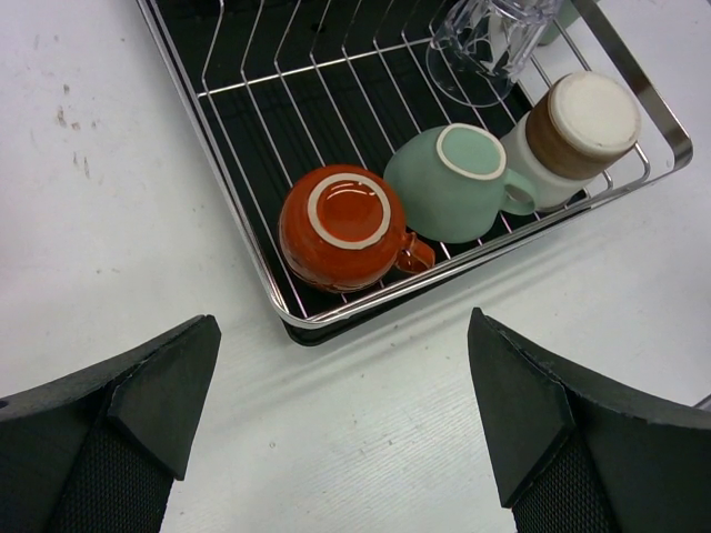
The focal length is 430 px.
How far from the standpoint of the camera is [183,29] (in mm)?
376

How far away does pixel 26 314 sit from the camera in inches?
12.39

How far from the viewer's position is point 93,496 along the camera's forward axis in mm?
83

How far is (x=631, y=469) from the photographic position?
0.181 ft

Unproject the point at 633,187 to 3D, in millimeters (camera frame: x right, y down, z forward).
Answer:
(199, -61, 314)

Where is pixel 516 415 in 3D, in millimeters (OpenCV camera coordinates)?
(35, 33, 98)

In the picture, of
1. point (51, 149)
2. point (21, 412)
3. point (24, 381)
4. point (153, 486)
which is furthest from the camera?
point (51, 149)

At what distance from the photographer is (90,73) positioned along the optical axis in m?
0.379

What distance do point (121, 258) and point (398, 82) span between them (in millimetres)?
290

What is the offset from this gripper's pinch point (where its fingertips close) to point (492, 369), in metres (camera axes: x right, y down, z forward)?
(0.043, 0.002, -0.032)

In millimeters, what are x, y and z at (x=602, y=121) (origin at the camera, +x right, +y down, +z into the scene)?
(160, -99, 285)

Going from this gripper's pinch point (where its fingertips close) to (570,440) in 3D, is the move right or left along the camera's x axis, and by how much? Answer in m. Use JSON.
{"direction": "right", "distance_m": 0.043}

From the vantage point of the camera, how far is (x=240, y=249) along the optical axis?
1.182 ft

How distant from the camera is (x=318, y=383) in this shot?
0.342 meters

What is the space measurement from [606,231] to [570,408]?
0.433 meters

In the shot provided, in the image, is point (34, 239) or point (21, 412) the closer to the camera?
point (21, 412)

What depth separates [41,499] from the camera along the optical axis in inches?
2.78

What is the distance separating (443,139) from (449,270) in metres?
0.087

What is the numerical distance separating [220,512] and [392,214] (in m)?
0.240

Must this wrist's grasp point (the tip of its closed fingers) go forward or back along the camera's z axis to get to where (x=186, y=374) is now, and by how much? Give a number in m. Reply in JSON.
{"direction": "back", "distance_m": 0.024}

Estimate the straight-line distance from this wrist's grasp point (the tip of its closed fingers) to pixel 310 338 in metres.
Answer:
0.170

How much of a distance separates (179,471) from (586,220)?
440mm

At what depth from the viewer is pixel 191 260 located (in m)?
0.350

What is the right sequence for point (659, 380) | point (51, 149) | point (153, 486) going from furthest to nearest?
1. point (659, 380)
2. point (51, 149)
3. point (153, 486)

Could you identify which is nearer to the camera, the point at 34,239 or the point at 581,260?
the point at 34,239

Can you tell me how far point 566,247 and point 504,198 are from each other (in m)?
0.149
